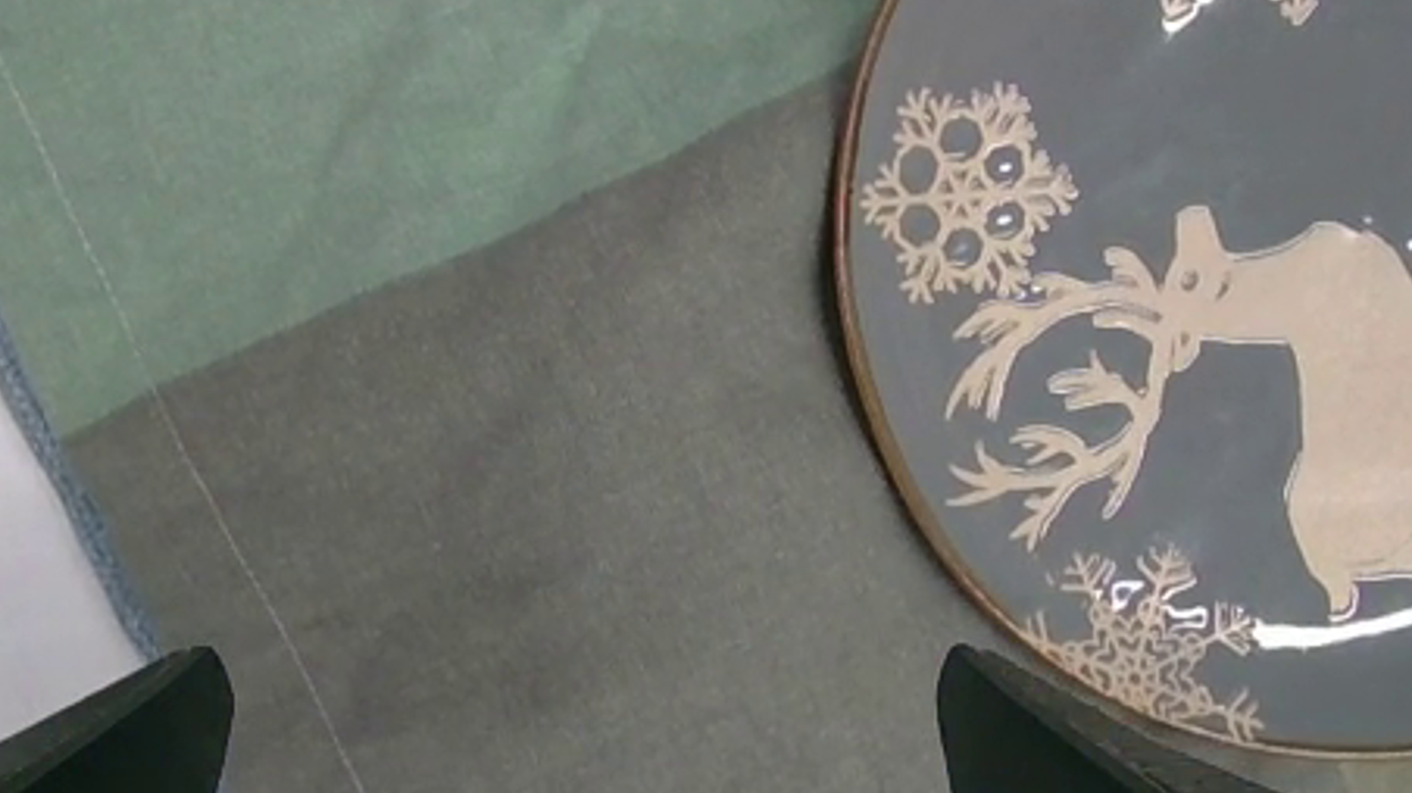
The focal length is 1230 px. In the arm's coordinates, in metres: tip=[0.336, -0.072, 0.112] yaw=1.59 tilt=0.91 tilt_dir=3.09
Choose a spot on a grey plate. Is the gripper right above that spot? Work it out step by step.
Grey plate: at (1213, 176)
Spot straight below the gripper: (548, 637)
Error right in the picture ≈ 0.136 m
Error up in the picture ≈ 0.091 m
Picture right, in the arm's axes = (cos(yaw), sin(yaw)) = (cos(1.59), sin(1.59)) = (-0.019, 1.000)
Picture up, in the arm's axes = (-sin(yaw), cos(yaw)) = (-1.000, -0.019)
Move = error right × picture right + error up × picture up = 0.136 × (-0.019, 1.000) + 0.091 × (-1.000, -0.019) = (-0.094, 0.134) m
New position = tip + move = (0.336, -0.072) + (-0.094, 0.134) = (0.242, 0.062) m
Distance to move = √((-0.094)² + 0.134²) = 0.164 m
Lined up (within 0.02 m)? 0.164 ≥ 0.02, so no
